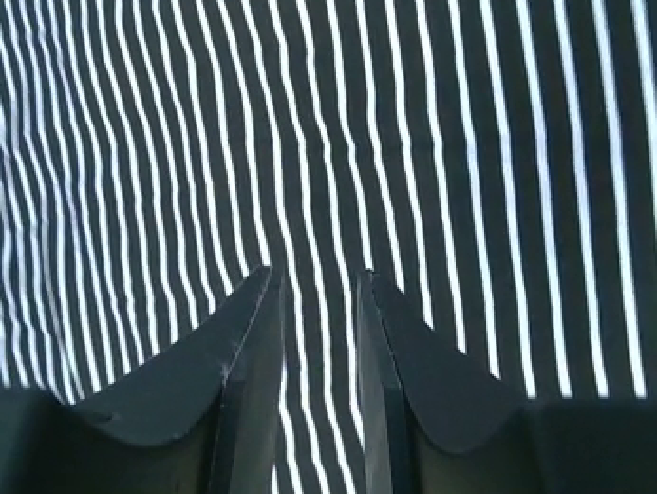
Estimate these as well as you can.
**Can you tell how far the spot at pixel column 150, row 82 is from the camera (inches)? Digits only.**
10.7

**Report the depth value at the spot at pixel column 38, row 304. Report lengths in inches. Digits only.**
13.0

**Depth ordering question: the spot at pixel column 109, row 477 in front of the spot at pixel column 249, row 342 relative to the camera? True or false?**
True

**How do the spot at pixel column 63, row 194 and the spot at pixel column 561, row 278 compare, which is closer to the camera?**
spot at pixel column 561, row 278

